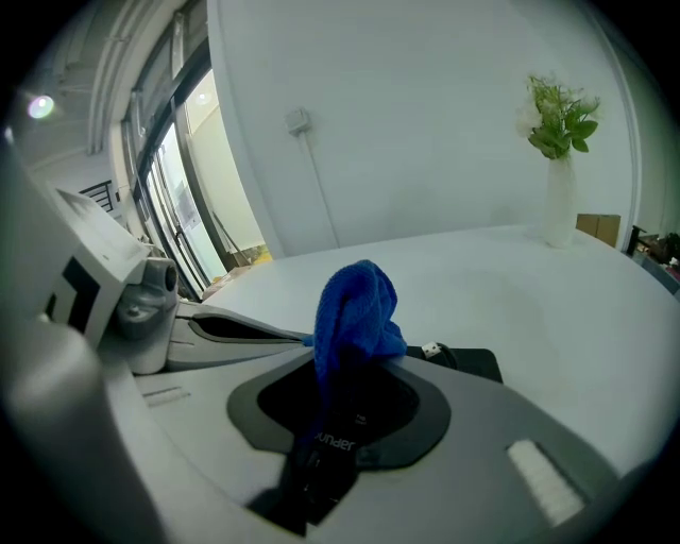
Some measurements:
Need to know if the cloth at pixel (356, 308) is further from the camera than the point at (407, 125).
no
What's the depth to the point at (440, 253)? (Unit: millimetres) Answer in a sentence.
Seen from the camera, the point at (440, 253) lies at a depth of 301 mm.
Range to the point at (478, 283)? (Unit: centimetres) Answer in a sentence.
The point at (478, 283) sits 19 cm from the camera.
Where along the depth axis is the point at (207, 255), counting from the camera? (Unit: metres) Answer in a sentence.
The distance from the camera to the point at (207, 255) is 1.48 m.
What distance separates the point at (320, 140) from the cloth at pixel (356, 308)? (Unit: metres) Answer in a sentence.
The direct distance between the point at (320, 140) and the cloth at pixel (356, 308) works out to 0.64 m.
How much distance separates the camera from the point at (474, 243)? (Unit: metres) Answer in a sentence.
Seen from the camera, the point at (474, 243) lies at a depth of 0.29 m.
